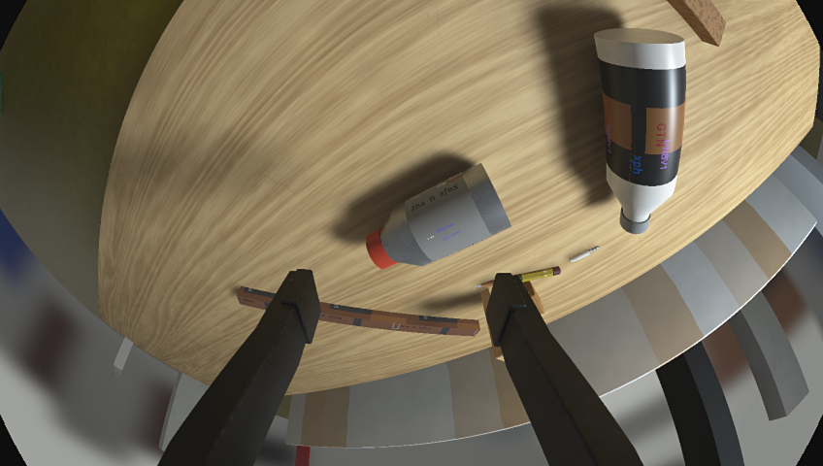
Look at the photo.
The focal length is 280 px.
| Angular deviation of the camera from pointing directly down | 41° |
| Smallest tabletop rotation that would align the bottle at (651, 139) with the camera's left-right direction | 67° |
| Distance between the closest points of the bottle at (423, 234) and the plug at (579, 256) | 12.5 centimeters |
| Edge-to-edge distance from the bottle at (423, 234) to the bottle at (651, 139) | 9.0 centimeters |
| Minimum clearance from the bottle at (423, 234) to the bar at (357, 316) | 11.0 centimeters |
